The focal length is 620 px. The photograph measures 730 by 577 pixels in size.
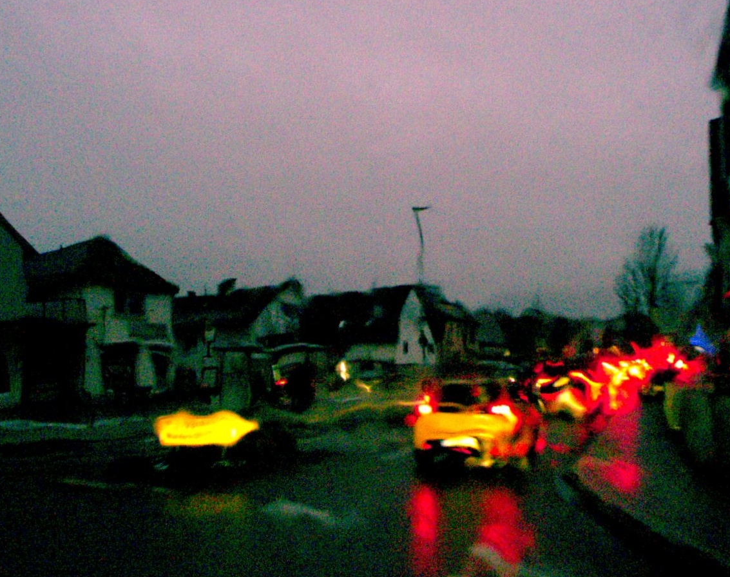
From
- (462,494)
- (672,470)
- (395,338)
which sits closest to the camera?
(672,470)

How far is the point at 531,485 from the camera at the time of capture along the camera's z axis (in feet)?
26.4

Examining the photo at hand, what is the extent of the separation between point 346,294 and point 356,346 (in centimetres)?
764

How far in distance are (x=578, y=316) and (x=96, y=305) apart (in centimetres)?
5067

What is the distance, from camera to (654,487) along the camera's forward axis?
704 centimetres

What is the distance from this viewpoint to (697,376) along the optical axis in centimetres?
1220

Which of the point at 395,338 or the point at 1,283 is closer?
the point at 1,283

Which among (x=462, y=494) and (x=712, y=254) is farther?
(x=712, y=254)

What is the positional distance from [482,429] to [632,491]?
2771mm

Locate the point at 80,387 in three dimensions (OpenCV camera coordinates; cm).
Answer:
(-1414, 499, 3167)

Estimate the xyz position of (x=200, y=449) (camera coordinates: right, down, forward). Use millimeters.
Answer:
(-2635, 2588, 10009)

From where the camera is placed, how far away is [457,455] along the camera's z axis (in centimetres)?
929

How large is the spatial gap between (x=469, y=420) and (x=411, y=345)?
5073 cm

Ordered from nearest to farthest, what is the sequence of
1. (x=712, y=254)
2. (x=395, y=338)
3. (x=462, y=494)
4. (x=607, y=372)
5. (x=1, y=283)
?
(x=462, y=494), (x=712, y=254), (x=1, y=283), (x=607, y=372), (x=395, y=338)

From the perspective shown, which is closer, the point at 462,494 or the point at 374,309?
the point at 462,494

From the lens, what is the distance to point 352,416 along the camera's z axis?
71.0 feet

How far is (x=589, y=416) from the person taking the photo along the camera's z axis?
65.7 feet

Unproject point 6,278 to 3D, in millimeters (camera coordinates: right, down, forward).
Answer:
(-15815, -266, 28859)

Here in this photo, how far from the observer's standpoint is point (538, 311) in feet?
163

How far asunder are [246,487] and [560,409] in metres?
14.7

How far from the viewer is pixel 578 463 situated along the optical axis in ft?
31.6

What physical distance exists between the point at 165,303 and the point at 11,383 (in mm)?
9731

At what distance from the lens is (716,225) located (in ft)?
77.5
